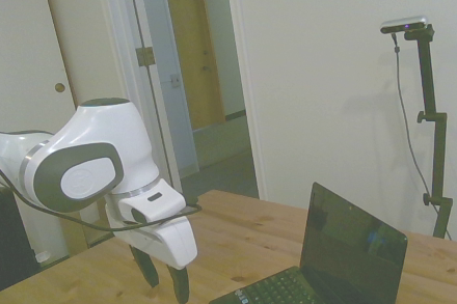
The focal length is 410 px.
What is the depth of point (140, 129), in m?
0.593
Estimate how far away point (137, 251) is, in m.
0.700
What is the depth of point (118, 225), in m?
0.690
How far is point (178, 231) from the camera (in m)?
0.592
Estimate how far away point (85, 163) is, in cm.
51.8
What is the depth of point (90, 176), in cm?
52.5
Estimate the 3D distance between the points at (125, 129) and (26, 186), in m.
0.139
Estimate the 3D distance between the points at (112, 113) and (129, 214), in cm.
14.9
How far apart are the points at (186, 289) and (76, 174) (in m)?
0.277
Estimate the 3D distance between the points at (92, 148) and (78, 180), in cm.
4.3
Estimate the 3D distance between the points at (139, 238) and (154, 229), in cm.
8.4
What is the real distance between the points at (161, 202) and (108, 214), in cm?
16.5
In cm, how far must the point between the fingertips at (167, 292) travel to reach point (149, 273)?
4.8
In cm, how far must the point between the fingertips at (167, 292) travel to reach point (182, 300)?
4.9
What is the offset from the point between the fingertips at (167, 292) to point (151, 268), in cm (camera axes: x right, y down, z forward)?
-3.3, -3.6, 1.6
